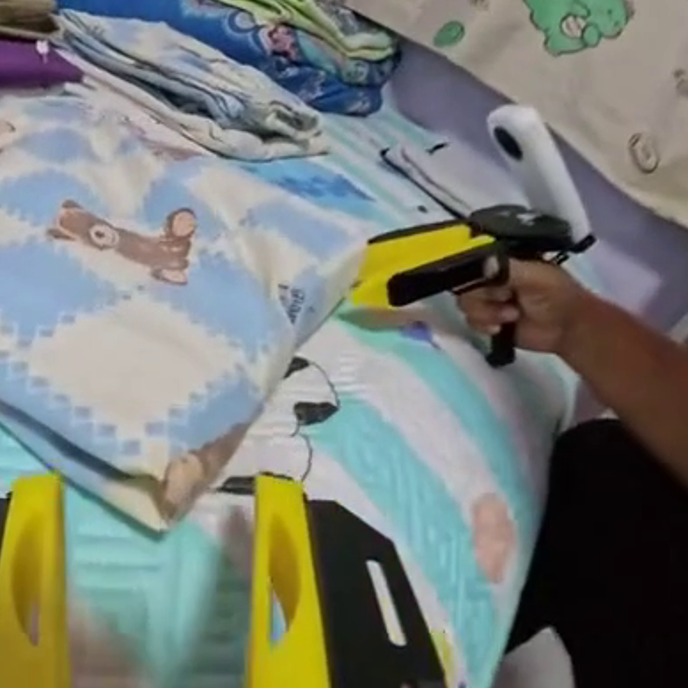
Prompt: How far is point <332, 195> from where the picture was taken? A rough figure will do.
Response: 0.58 m

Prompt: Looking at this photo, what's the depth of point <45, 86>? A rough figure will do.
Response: 0.40 m

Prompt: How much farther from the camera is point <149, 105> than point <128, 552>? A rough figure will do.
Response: 0.36 m

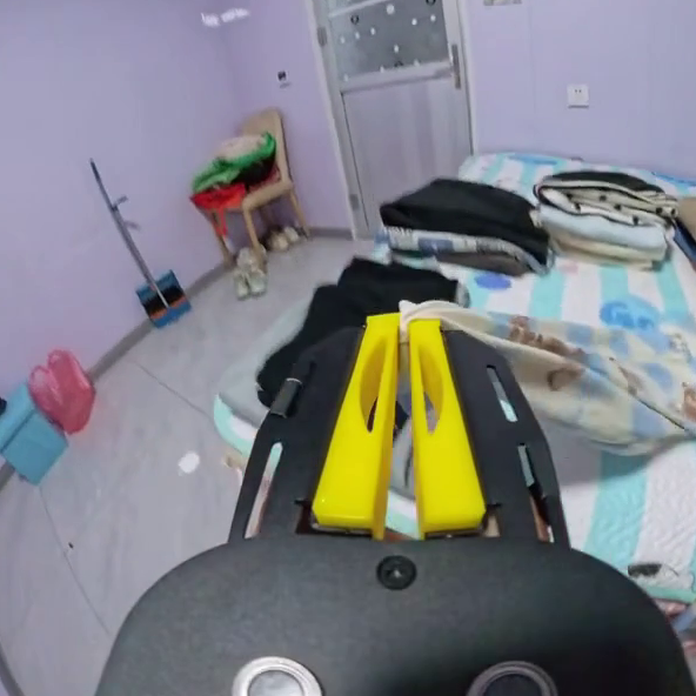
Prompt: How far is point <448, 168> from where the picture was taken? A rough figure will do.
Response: 1.42 m

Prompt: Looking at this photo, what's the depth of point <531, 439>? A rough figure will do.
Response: 0.07 m

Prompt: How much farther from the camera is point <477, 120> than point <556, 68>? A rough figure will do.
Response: 0.34 m

